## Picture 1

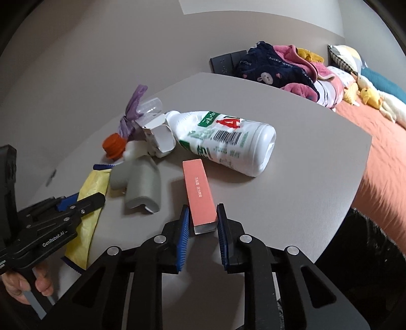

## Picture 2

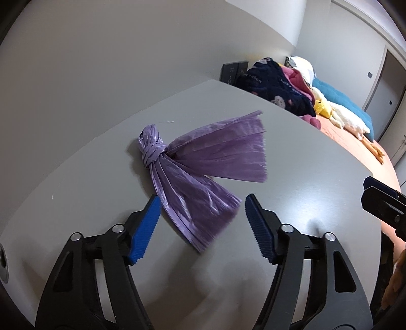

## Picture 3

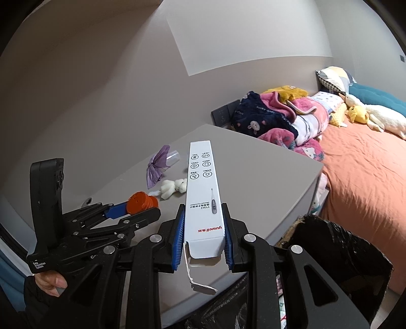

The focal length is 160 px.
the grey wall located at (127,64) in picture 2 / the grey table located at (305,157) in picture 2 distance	11 inches.
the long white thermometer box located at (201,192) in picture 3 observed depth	5 inches.
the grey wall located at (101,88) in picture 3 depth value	15 inches.
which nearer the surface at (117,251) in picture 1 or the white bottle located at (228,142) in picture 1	The surface at (117,251) in picture 1.
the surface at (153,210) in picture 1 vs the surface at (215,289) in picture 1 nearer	The surface at (215,289) in picture 1.
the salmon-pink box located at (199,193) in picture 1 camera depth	5 inches.
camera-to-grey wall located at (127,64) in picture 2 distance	6 inches.
